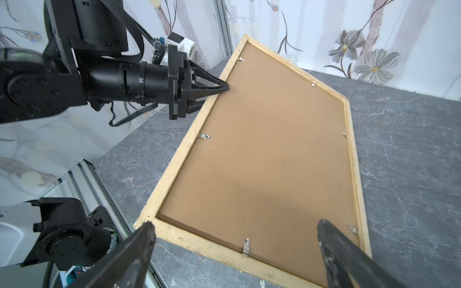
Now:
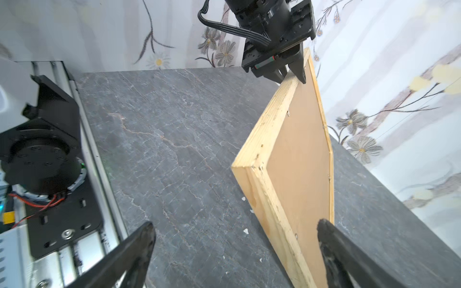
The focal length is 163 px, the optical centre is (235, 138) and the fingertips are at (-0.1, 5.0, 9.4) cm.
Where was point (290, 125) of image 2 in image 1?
[216, 144]
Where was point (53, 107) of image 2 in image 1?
[57, 212]
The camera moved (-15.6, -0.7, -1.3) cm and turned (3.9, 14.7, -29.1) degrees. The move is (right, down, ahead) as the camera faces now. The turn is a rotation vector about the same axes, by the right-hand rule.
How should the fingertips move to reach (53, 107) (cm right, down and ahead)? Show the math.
In image 1: (57, 212)
Lens distortion: small
With the camera's turn undone = (57, 212) rotated by (-3.9, -14.7, 29.1) degrees = (-109, 104)
Parallax in x = -109 - 53 = -162 px
Pixels from centre = -109 - 235 = -344 px
Depth = (focal length · move right - pixels from centre · move ahead) / parallax = (163 · (-15.6) - (-344) · (-1.3)) / (-162) = (-2542.8 - 447.2) / (-162) = -2990 / (-162) = 18.5 cm
Right of the camera ≈ -20.8 cm
Down from the camera ≈ -3.2 cm
From the fingertips = (right, down, depth) - fingertips = (-20.8, -3.2, 18.5) - (-0.1, 5.0, 9.4) = (-20.7, -8.2, 9.1) cm
Between the fingers? no
